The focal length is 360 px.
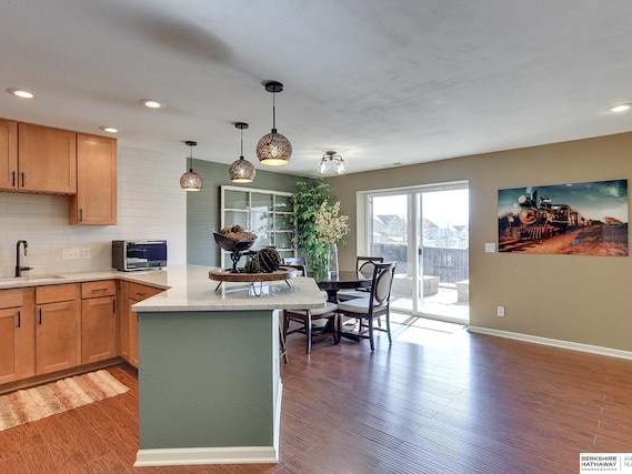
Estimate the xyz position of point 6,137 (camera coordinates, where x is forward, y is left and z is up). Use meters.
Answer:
(3.05, 2.74, 0.88)

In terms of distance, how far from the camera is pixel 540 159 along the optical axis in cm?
427

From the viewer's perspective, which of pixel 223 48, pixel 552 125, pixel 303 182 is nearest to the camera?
pixel 223 48

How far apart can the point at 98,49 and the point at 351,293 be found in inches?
159

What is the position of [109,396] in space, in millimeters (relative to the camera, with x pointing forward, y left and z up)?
(2837, 1683, -1301)

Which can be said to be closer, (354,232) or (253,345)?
(253,345)

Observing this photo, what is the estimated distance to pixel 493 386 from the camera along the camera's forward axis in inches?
121

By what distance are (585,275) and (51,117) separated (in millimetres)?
5574

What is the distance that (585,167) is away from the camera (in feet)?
13.1

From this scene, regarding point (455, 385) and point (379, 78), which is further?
point (455, 385)

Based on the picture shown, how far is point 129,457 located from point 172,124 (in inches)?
106

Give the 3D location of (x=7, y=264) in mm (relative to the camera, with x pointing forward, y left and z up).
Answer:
(3298, 2952, -265)

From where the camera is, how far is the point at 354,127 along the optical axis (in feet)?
11.4

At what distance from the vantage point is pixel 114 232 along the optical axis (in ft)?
13.2

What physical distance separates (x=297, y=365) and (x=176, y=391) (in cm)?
165

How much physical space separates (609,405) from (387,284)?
2.09 meters

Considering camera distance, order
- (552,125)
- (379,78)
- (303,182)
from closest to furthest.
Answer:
(379,78) → (552,125) → (303,182)

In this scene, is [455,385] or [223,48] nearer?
[223,48]

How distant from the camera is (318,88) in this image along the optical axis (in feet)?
8.37

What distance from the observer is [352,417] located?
2.53 m

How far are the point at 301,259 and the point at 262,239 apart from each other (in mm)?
1039

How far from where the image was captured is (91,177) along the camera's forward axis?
11.8 feet

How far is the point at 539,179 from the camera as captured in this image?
4275 mm
